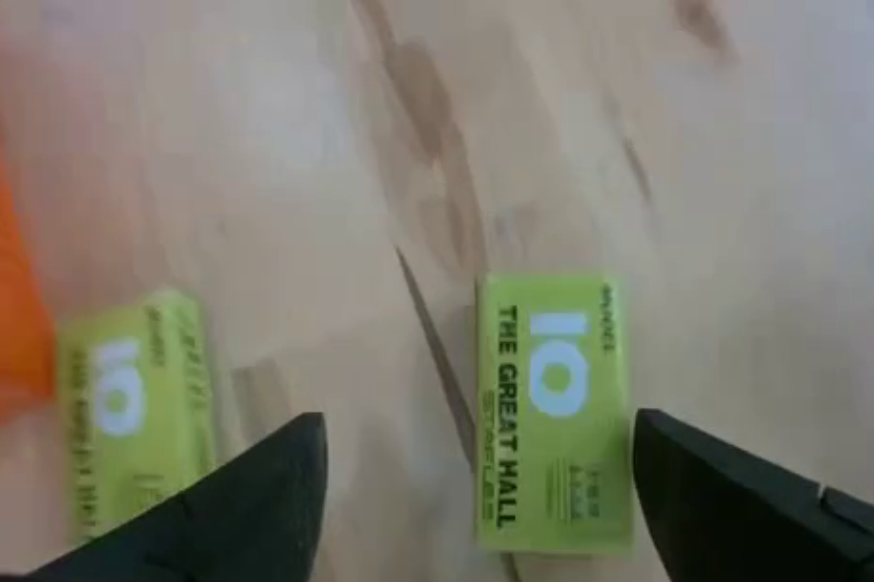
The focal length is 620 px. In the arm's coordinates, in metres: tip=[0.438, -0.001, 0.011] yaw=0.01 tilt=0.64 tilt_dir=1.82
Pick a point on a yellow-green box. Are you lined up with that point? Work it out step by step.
Yellow-green box: pixel (550, 413)
Going straight down, the gripper lands at: (498, 450)
Offset right in the image: about 0.010 m
Offset up in the image: about 0.007 m
Image right, in the arm's axes = (cos(yaw), sin(yaw)) = (cos(0.01), sin(0.01)) = (1.000, 0.010)
Image up, in the arm's axes = (-sin(yaw), cos(yaw)) = (-0.010, 1.000)
Move = offset right * image right + offset up * image up = 0.010 * (1.000, 0.010) + 0.007 * (-0.010, 1.000) = (0.010, 0.007) m
Target = tip + move = (0.438, -0.001) + (0.010, 0.007) = (0.448, 0.006) m
Length of the move = sqrt(0.010^2 + 0.007^2) = 0.012 m
Lined up (within 0.02 m)? 0.012 < 0.02, so yes
